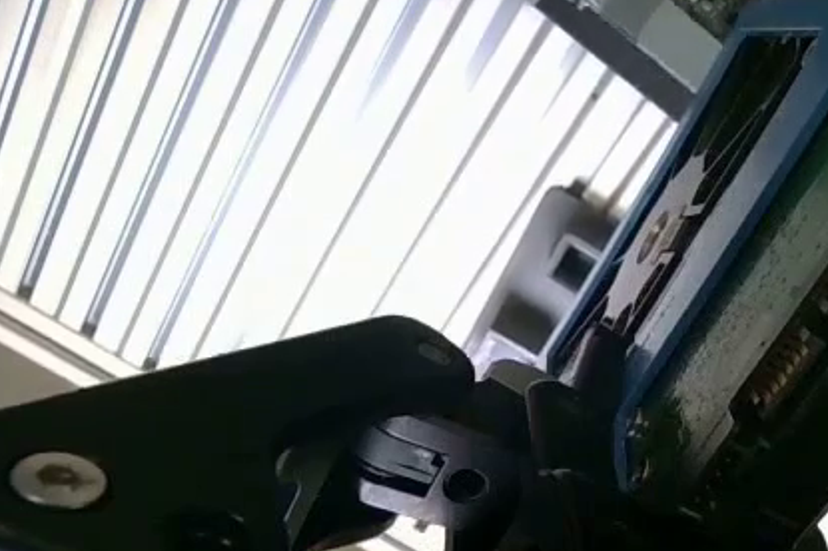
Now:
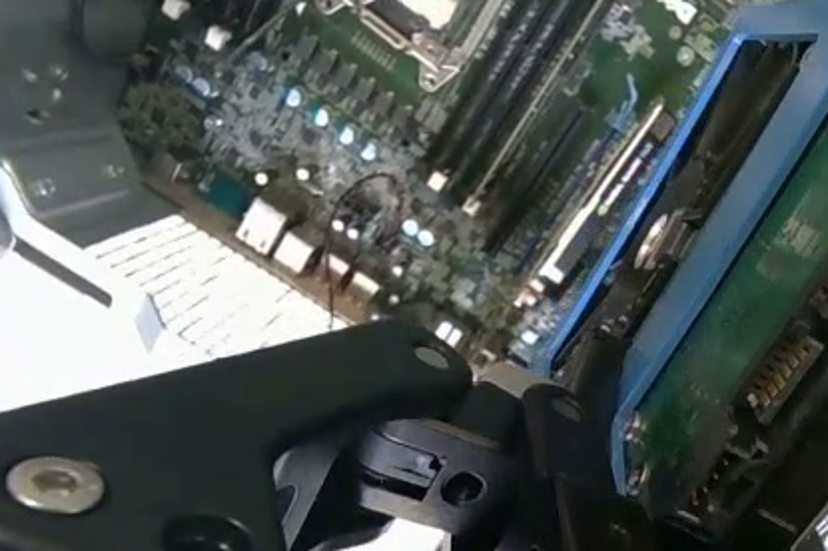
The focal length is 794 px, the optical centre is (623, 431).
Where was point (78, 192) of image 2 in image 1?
out of view
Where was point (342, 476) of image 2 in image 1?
on the gripper
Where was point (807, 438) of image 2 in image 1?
moved
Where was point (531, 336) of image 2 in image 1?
out of view
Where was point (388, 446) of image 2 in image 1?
moved
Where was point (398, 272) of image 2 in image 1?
hidden
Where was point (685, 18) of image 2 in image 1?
out of view
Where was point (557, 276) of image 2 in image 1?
out of view
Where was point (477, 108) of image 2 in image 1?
out of view
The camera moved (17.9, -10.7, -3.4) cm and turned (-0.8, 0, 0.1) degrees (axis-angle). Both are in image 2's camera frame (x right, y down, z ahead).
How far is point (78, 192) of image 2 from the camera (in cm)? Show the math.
Same point in image 1: out of view, so can't triangulate
Estimated depth ≈ 31.3 cm
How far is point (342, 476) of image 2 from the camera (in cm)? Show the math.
Same point in image 1: it moves with the camera, so can't triangulate
Estimated depth ≈ 10.2 cm
